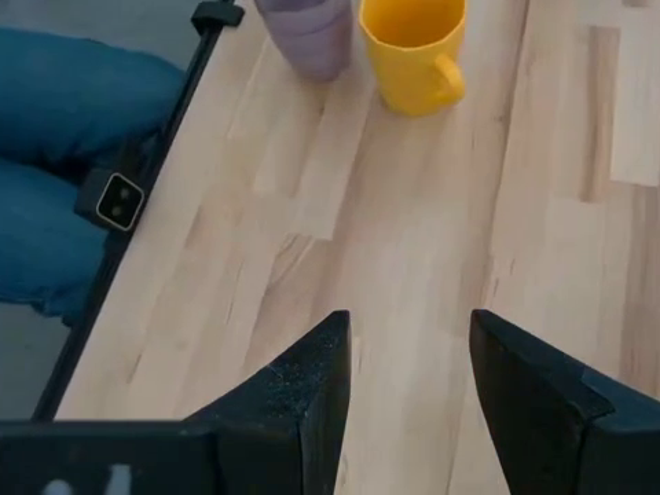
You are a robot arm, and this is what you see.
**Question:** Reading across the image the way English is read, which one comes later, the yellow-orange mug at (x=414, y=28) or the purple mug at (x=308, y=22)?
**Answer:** The yellow-orange mug.

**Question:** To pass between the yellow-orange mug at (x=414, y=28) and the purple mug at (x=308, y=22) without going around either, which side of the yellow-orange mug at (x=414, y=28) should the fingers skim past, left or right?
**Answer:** Left.

